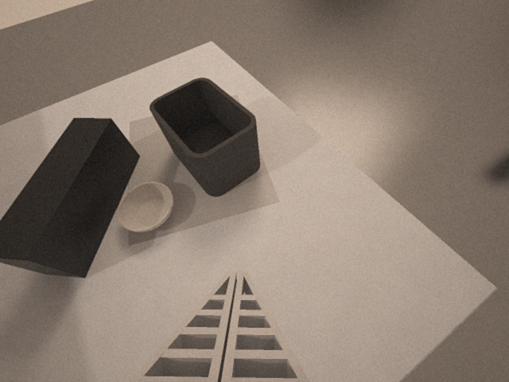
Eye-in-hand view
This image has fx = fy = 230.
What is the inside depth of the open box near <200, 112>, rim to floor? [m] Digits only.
0.088
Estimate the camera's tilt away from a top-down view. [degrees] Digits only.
32
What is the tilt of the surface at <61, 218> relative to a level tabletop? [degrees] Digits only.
90
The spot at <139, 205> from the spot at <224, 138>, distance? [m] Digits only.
0.180
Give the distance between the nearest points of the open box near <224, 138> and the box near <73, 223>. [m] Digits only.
0.060
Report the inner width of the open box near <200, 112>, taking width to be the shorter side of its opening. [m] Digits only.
0.092
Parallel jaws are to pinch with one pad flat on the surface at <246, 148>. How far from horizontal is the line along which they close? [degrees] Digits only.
0
